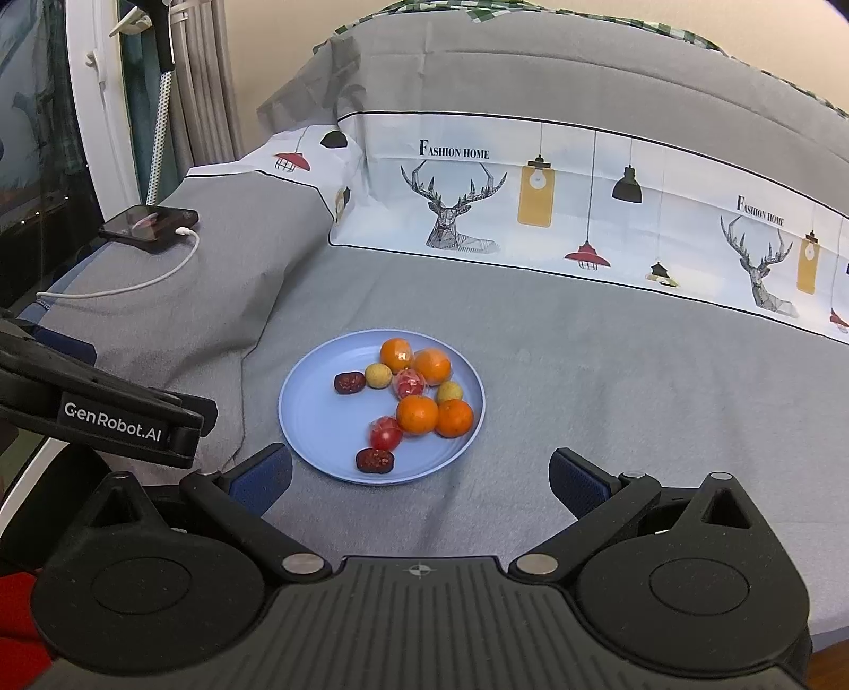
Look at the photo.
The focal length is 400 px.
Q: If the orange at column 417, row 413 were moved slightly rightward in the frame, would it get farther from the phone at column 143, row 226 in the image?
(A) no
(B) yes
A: (B)
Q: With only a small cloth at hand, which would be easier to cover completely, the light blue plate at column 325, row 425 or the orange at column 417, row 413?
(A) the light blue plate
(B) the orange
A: (B)
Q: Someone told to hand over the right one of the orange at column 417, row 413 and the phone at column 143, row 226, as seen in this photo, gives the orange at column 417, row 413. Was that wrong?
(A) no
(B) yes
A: (A)
